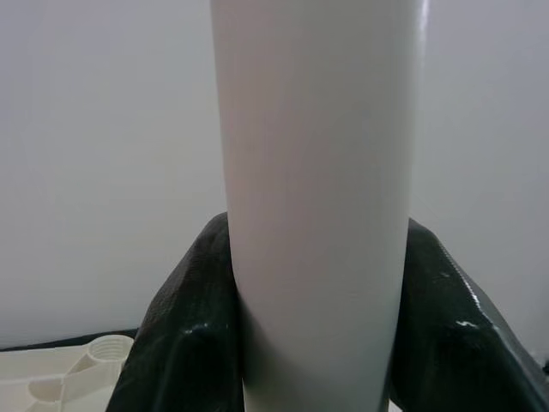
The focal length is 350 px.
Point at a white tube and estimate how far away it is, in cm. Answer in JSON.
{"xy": [315, 195], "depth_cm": 5.5}
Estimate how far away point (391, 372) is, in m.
0.065
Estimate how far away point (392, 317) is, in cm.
6.1
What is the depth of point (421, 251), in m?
0.065
